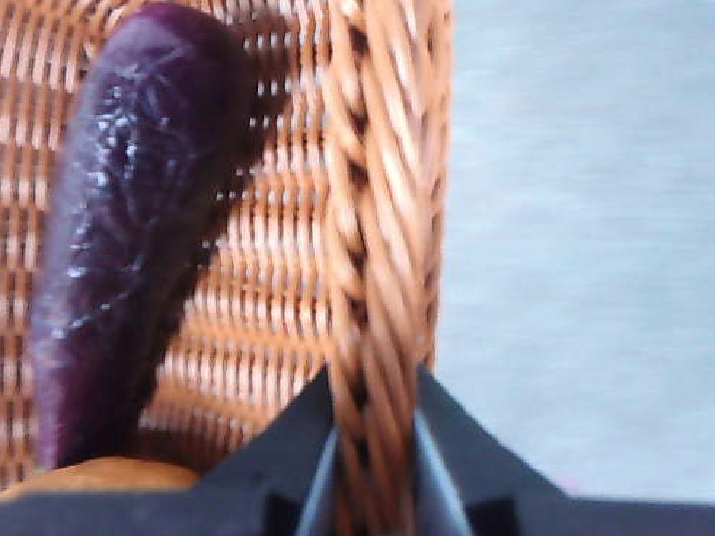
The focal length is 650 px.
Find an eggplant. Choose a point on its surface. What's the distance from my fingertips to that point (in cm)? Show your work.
Where the fingertips would meet: pixel (380, 367), depth ≈ 13.4 cm
Eggplant: pixel (139, 213), depth ≈ 19.0 cm
Forward = object depth − fingertip depth = 19.0 − 13.4 = 5.6 cm
Right of the fingertips ≈ -7.0 cm
Down from the fingertips ≈ -3.4 cm
Total distance = √(forward² + right² + down²) = √(5.6² + (-7.0)² + (-3.4)²) = 9.6 cm
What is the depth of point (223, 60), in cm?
18.7
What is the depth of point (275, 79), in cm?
20.4
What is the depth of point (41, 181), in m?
0.243
